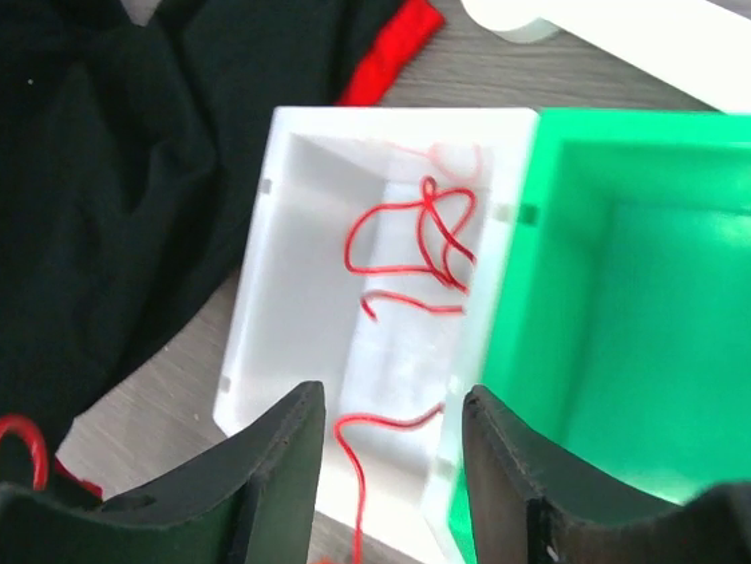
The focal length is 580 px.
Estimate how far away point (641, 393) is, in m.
0.24
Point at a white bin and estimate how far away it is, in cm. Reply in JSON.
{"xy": [327, 177], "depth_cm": 27.1}
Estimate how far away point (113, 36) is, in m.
0.40
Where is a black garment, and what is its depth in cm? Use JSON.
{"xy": [55, 127], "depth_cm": 34.4}
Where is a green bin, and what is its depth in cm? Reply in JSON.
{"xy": [732, 338], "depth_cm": 22.1}
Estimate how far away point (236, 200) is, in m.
0.32
